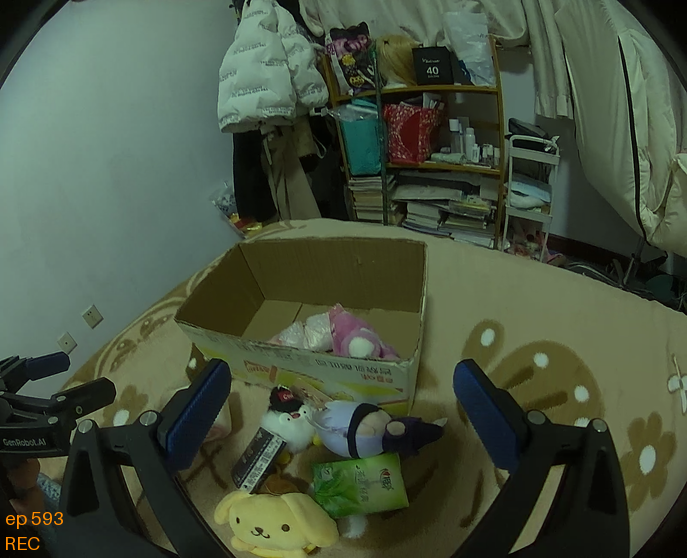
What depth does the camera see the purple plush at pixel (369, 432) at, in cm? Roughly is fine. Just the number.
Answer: 18
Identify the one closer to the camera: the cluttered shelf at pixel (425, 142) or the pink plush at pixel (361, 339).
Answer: pink plush
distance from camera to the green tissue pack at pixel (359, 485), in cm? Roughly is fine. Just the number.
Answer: 17
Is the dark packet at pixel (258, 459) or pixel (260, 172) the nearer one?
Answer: dark packet at pixel (258, 459)
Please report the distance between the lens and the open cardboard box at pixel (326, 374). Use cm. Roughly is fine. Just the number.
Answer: 20
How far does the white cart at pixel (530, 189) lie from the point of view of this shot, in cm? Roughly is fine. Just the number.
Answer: 77
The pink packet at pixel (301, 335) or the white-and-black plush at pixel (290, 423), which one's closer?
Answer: white-and-black plush
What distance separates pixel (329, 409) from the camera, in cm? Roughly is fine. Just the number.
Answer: 20
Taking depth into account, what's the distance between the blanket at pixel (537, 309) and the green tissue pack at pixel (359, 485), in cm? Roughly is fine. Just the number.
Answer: 31
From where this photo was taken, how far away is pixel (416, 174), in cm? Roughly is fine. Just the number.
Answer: 103
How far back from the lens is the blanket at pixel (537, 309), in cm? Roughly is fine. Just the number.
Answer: 29
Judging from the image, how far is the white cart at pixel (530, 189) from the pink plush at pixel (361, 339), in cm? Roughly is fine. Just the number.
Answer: 99
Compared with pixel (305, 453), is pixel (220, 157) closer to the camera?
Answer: No
